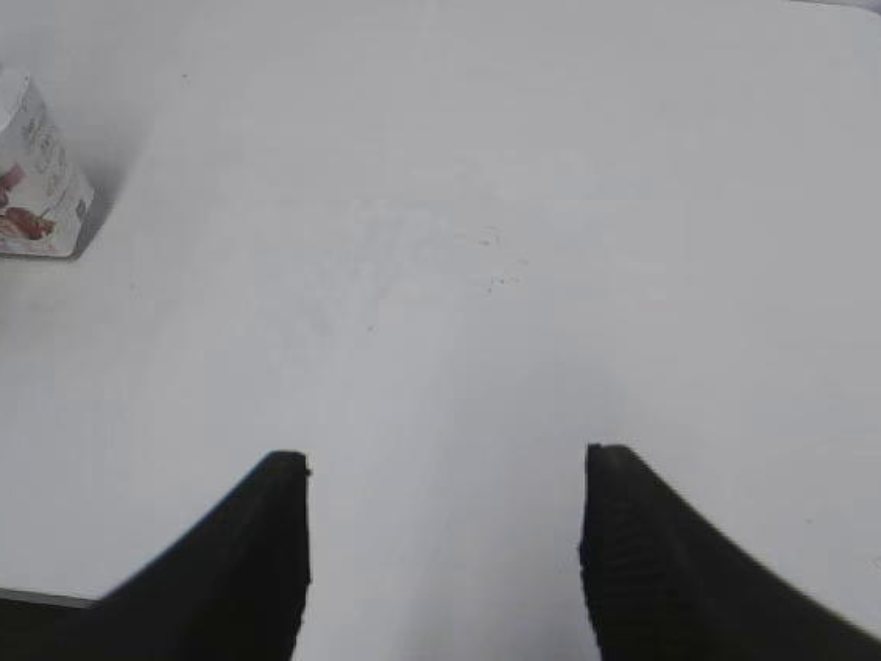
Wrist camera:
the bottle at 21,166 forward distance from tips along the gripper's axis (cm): 29.4
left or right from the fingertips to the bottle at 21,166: left
